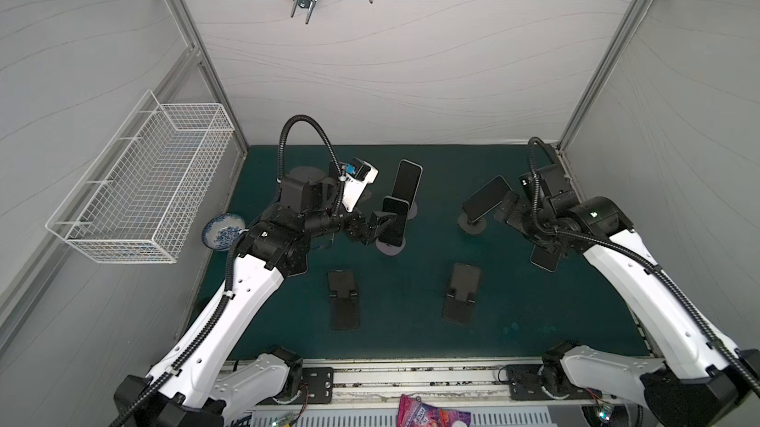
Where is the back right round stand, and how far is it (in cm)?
(476, 227), 103.1 cm
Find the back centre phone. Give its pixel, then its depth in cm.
(409, 175), 97.2 cm
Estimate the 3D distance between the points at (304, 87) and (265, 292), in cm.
74.4
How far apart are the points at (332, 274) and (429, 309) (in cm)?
27.0
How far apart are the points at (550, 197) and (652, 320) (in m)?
0.206
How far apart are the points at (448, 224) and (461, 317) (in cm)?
28.2
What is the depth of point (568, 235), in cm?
50.0
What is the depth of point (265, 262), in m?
0.477
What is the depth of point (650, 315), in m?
0.435
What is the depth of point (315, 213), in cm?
57.4
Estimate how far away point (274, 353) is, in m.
0.659
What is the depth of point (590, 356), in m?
0.609
